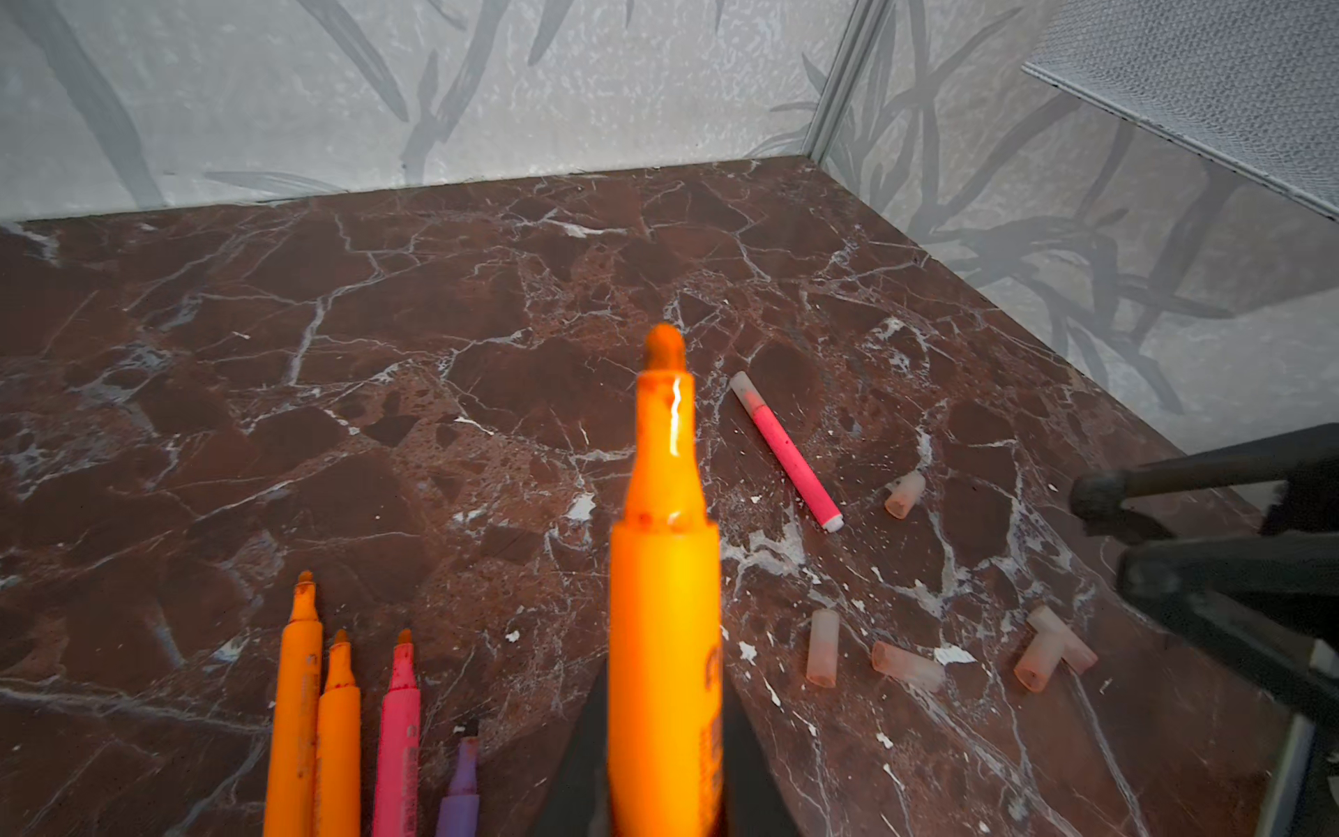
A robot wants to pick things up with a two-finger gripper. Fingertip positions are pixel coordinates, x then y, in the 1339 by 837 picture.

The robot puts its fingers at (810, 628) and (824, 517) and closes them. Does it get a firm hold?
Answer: No

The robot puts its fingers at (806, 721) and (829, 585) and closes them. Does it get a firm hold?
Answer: Yes

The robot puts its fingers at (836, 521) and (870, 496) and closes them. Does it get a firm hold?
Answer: No

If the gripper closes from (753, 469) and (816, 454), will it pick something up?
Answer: Yes

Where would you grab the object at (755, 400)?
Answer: [[750, 455], [801, 439]]

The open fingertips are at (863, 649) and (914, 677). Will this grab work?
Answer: No

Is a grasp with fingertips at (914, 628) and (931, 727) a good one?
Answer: Yes

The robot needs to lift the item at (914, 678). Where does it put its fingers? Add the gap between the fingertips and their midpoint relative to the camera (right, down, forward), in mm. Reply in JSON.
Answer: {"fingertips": [[902, 635], [906, 707]], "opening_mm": 38, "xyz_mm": [137, 137, 272]}

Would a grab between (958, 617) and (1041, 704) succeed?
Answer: No

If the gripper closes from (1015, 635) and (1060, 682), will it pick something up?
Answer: Yes

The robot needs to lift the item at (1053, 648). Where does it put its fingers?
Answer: [[1008, 617], [1072, 697]]

